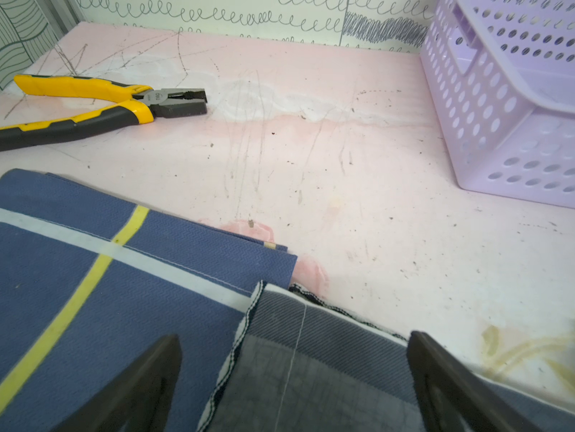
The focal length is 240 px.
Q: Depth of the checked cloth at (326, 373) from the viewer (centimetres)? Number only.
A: 11.4
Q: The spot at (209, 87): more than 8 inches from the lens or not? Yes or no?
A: Yes
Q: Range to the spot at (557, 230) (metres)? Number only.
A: 0.185
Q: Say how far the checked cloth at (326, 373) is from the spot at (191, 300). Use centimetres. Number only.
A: 7.8
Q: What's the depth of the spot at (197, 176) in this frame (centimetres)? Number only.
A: 19.7
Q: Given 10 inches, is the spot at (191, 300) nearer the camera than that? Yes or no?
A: Yes
